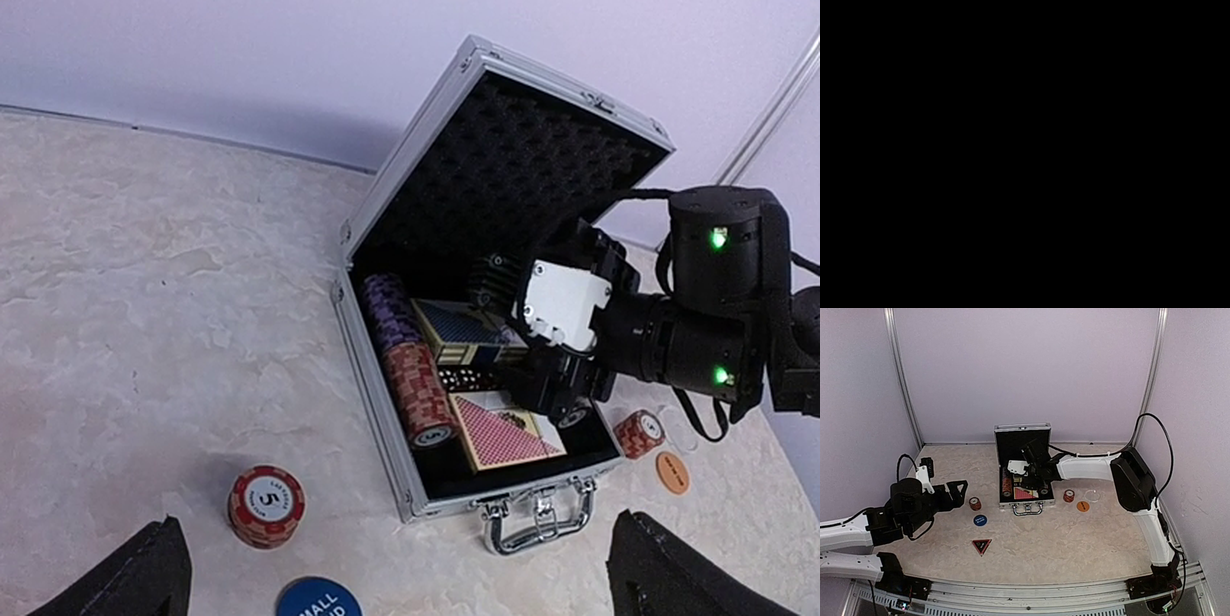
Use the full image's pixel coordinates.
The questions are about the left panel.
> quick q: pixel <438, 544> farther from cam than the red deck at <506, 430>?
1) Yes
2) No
2
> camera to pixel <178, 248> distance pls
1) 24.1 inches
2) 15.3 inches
2
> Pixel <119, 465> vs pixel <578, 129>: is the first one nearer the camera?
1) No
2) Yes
2
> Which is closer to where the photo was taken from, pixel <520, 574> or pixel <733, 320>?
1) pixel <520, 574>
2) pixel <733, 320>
2
